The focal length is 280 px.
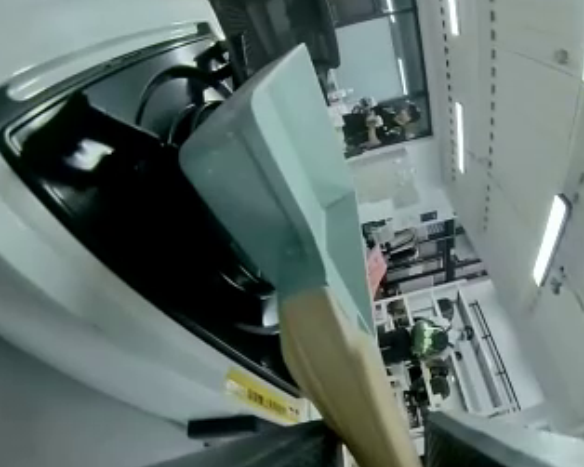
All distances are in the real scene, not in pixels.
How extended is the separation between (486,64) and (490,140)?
3.693 feet

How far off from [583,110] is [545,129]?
89.3cm

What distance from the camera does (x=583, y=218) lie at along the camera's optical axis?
1729mm

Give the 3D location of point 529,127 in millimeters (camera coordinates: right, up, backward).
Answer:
(2517, 1340, -2384)

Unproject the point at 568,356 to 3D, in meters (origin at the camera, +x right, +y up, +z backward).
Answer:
(3.198, -1.396, -2.046)

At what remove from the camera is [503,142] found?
120.92 inches

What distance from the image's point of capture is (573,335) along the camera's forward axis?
1.941 metres

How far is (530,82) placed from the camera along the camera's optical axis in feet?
6.983

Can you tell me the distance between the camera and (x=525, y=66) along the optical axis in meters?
2.132

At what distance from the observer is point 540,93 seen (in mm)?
2021

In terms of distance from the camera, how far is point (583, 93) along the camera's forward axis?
124.6 centimetres

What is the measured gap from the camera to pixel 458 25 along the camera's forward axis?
2815 mm

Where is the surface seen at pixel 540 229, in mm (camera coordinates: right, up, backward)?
(2932, 165, -2542)

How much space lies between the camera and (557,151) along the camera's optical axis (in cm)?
197.6
